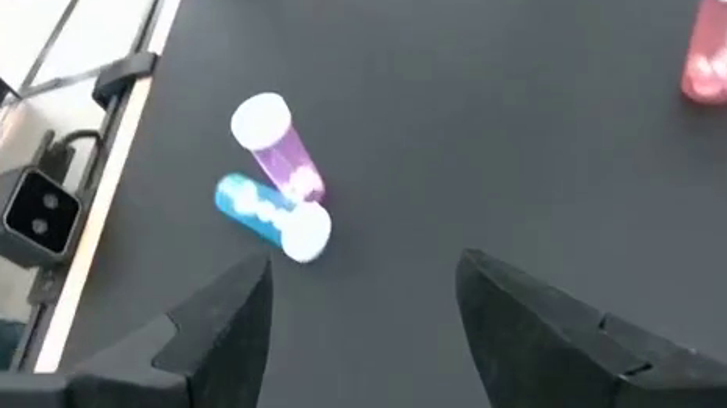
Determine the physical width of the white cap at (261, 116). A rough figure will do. 3cm
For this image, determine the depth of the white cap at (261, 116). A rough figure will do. 23cm
